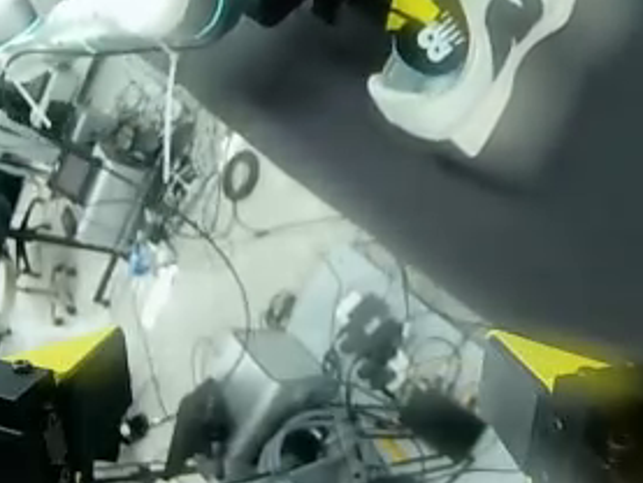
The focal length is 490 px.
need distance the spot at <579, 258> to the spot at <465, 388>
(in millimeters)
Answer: 792 millimeters
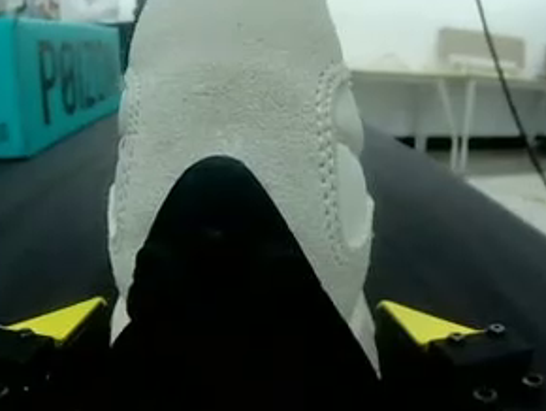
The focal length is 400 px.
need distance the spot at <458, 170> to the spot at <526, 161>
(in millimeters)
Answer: 906 millimeters
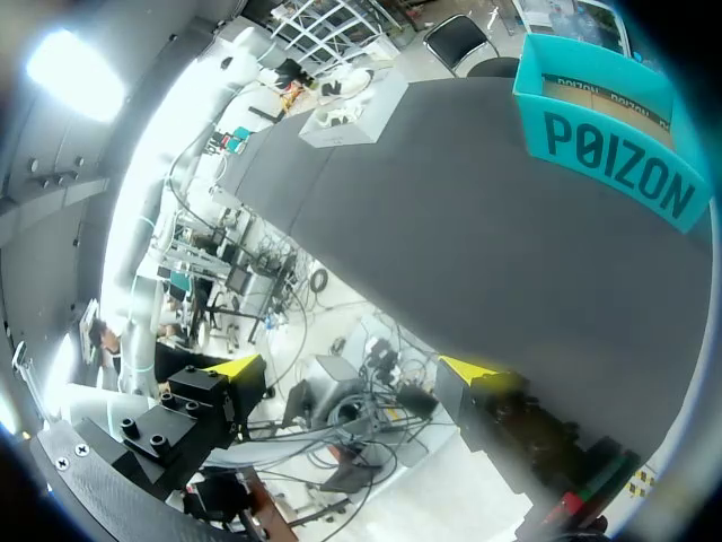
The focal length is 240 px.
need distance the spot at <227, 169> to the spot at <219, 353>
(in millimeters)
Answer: 2640 millimeters
